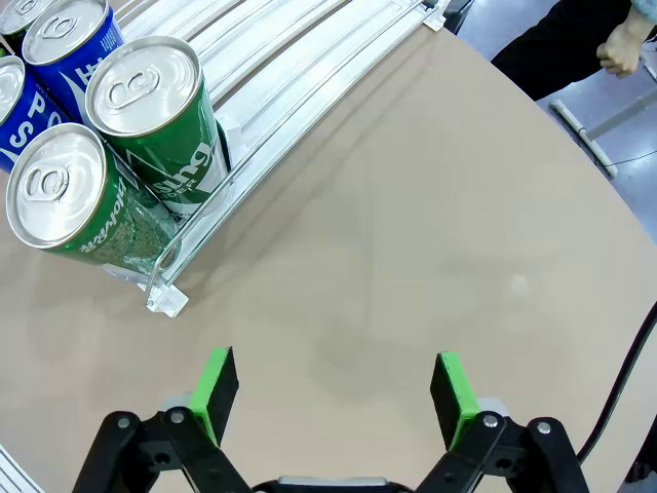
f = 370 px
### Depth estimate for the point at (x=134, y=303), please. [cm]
24.7 centimeters

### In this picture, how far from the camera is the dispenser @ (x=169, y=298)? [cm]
24.6 centimeters

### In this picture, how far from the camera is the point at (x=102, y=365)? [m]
0.236 meters

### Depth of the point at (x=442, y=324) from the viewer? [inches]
11.0 inches

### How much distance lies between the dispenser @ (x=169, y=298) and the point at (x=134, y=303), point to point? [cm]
3.1 centimeters

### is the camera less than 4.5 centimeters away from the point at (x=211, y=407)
no

